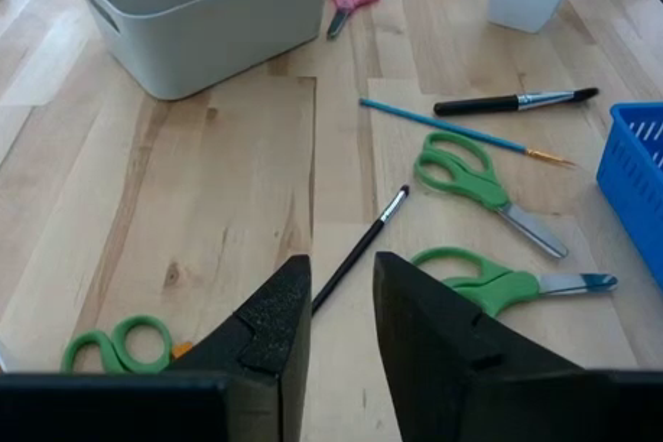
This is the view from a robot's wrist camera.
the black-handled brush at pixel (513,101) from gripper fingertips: 0.319 m
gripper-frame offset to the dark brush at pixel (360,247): right 0.027 m, then down 0.077 m, then forward 0.164 m
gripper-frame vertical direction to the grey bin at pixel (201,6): up
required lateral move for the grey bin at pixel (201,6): left
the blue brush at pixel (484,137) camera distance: 0.353 m
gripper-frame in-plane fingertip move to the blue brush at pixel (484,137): right 0.128 m, then down 0.028 m
